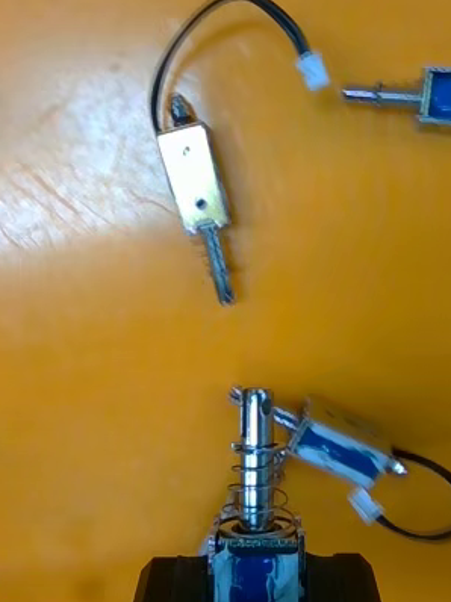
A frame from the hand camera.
Operator: i need the depth for the point at [359, 389]
Robot: About 7.5 inches
Operator: Give me the range from the camera to the point at [0, 294].
Robot: About 7.6 inches
Operator: What is the depth value of the point at [64, 536]?
Robot: About 8.2 inches
Operator: How far is it from the point at [410, 206] over to the point at [21, 344]?
Robot: About 5.2 inches
Operator: How much is the distance from the point at [64, 536] to the point at [251, 330]?
Robot: About 3.8 inches
Operator: Can you estimate how far the point at [6, 250] is from the point at [0, 294]?
Robot: About 0.6 inches
